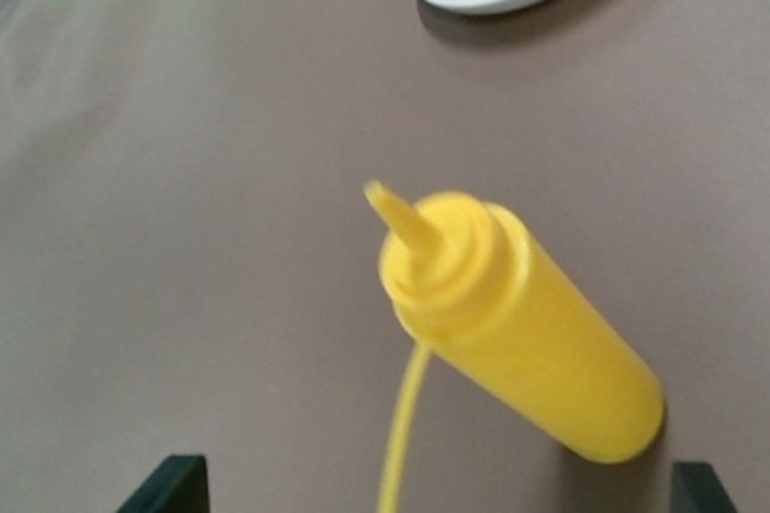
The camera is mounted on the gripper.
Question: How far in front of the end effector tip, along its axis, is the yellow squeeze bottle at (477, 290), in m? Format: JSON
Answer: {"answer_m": 0.058}

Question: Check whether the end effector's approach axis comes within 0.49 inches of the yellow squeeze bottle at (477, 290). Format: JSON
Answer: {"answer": false}

